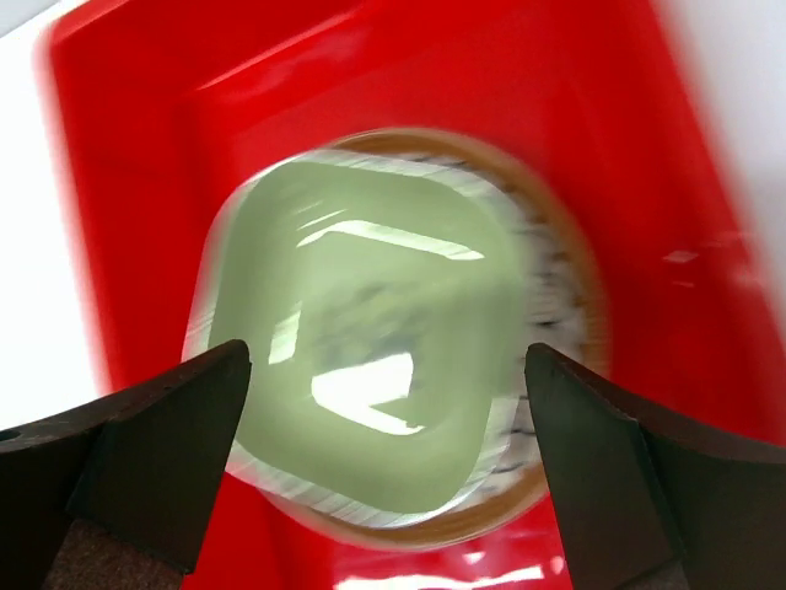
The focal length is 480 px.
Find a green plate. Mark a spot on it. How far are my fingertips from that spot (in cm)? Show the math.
Where the fingertips would meet: at (384, 353), depth ≈ 14.9 cm
Green plate: at (366, 275), depth ≈ 22.2 cm
Ahead = object depth − fingertip depth = 22.2 − 14.9 = 7.3 cm
Right of the fingertips ≈ -1.1 cm
Down from the fingertips ≈ -2.6 cm
Straight-line distance = √(ahead² + right² + down²) = √(7.3² + (-1.1)² + (-2.6)²) = 7.8 cm
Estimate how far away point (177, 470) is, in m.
0.104
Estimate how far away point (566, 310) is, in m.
0.222
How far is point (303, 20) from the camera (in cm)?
28.6
